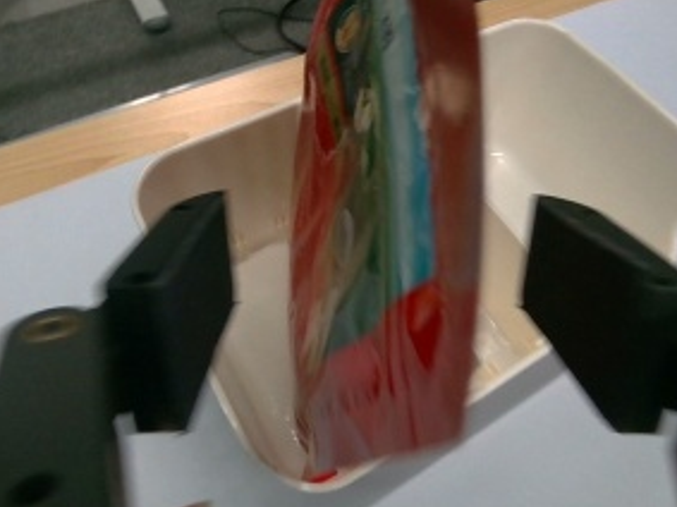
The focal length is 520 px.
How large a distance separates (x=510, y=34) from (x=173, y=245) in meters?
0.25

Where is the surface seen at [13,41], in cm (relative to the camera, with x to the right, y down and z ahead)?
(-79.5, -51.8, 125.9)

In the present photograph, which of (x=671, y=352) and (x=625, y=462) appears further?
(x=625, y=462)

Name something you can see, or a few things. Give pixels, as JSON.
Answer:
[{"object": "pouch", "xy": [388, 218]}]

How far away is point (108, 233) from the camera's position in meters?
0.30

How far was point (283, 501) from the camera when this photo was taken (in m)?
0.24

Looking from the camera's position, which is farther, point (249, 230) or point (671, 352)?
point (249, 230)

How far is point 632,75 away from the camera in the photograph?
1.296 ft

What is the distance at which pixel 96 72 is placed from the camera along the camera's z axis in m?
1.23

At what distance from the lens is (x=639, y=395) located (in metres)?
0.08

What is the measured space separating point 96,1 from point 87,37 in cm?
14.2

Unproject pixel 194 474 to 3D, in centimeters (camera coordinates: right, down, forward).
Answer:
(-6.6, 10.1, 23.9)

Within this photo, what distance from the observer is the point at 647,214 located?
0.27 metres

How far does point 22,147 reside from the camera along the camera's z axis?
13.57 inches

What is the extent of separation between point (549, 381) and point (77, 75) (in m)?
1.29

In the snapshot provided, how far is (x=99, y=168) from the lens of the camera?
13.39 inches

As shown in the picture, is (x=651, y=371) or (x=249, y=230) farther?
(x=249, y=230)

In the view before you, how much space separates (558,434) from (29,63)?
4.581 feet
